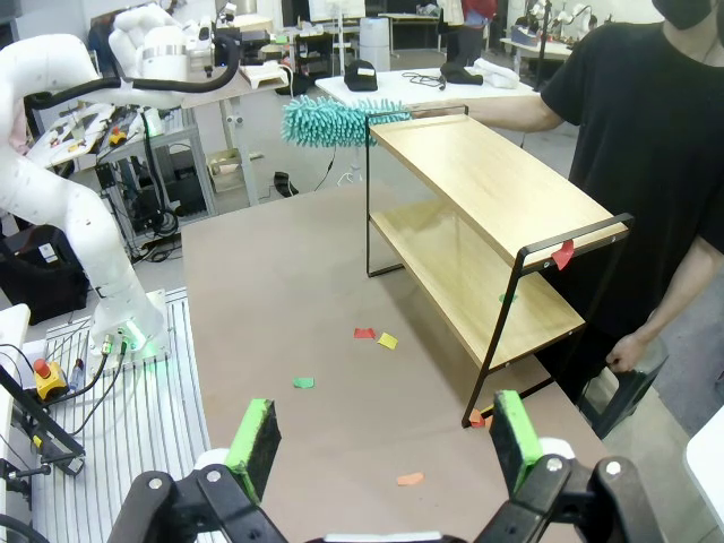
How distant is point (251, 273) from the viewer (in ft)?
3.05

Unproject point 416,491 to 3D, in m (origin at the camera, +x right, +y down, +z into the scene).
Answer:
(0.097, 0.300, 0.539)

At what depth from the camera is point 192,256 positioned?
1006 millimetres

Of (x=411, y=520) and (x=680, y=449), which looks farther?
(x=680, y=449)

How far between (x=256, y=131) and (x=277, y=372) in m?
3.09

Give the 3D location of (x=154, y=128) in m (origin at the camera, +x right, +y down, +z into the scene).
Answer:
(-1.043, -0.826, 1.938)

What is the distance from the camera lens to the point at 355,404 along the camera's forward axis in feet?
2.17

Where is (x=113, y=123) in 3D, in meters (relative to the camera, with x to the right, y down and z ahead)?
(-1.375, -0.927, 2.015)

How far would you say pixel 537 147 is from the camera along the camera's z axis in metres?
3.10

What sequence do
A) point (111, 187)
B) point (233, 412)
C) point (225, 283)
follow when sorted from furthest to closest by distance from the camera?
point (111, 187) → point (225, 283) → point (233, 412)

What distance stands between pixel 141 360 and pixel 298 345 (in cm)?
45.0

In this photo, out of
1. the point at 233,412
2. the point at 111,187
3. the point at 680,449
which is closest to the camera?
the point at 233,412

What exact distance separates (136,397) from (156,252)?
5.351ft

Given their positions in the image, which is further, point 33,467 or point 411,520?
point 33,467

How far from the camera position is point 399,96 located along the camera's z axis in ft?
5.67

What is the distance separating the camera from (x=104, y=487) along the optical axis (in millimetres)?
676

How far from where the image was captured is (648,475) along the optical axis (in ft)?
3.67

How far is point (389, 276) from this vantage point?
0.87 m

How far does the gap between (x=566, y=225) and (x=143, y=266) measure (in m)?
2.28

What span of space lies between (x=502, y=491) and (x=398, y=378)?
0.26m

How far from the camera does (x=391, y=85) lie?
1.85 metres

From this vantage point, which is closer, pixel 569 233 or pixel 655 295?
pixel 569 233

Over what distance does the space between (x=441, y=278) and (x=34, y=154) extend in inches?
95.78
